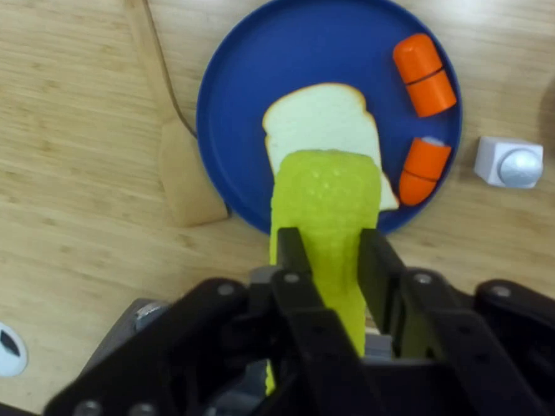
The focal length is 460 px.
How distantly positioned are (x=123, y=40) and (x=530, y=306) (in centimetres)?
44.6

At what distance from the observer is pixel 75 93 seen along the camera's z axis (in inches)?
19.00

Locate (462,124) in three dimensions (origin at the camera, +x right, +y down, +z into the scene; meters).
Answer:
(0.161, -0.073, 0.409)

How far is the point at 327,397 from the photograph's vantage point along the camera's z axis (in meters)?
0.08

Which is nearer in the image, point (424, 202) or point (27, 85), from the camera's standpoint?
point (424, 202)

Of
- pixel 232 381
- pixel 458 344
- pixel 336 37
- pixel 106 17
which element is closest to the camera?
pixel 458 344

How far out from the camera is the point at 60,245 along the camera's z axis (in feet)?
1.80

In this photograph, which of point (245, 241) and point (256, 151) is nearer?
point (256, 151)

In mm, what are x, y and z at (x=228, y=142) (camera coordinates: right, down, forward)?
(-51, -67, 470)

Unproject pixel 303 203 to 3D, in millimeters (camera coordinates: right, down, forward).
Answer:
(9, -2, 171)

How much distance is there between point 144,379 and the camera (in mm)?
87

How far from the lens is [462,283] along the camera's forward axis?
19.18 inches

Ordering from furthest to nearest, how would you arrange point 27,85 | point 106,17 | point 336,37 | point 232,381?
point 27,85 → point 106,17 → point 336,37 → point 232,381

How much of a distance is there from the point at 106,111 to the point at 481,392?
47.8cm

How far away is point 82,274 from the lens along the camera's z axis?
0.56 m

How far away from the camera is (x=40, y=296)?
0.58m

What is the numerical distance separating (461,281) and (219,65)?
0.33m

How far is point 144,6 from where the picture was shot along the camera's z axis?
42.9cm

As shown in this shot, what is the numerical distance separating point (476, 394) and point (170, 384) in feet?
0.19

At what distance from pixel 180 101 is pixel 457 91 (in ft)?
0.86

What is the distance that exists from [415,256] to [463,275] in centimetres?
5.2

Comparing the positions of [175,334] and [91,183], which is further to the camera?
[91,183]

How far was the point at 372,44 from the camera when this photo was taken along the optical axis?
41.1 cm
